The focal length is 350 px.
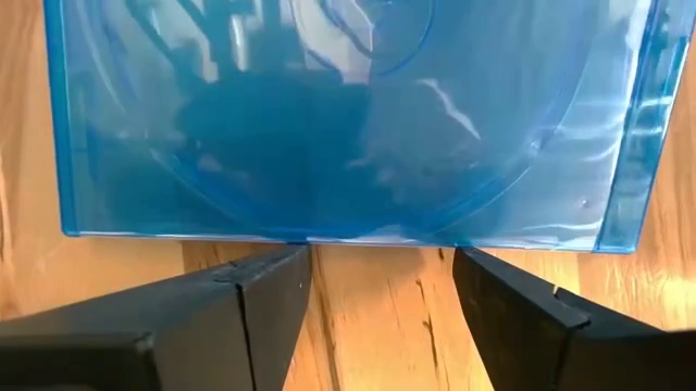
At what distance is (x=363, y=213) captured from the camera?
0.106 meters

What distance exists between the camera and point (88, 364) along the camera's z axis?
35 mm

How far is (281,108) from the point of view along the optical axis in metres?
0.102

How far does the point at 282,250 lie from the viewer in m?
0.097

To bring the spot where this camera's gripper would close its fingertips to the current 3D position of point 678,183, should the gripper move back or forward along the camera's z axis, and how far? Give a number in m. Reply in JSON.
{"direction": "forward", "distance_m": 0.023}

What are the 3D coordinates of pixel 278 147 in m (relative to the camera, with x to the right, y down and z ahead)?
(-0.022, -0.014, 0.102)

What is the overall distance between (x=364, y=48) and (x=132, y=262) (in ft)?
0.315

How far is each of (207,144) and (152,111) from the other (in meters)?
0.018

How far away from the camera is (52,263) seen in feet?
0.337

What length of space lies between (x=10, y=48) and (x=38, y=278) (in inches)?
2.59

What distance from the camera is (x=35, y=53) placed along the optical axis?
100 mm

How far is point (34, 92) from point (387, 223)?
0.363 feet

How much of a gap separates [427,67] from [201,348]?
0.090 m

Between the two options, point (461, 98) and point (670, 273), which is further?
point (670, 273)

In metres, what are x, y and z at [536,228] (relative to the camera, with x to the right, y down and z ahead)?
(0.056, 0.010, 0.108)

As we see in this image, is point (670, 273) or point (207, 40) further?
point (670, 273)

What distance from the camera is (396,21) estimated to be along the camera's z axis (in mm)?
100

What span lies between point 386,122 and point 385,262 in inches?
1.79

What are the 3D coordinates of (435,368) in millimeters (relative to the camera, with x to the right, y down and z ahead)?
(27, 57, 115)

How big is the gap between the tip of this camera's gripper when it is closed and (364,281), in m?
0.013

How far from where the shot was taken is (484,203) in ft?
0.347

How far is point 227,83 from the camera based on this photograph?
10.0 cm

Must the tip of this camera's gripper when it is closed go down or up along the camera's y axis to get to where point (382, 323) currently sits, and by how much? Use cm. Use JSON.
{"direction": "down", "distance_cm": 2.3}

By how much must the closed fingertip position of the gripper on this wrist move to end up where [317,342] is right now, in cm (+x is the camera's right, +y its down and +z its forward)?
(-2.2, 2.9, 0.3)

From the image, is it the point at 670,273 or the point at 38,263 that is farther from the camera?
the point at 670,273
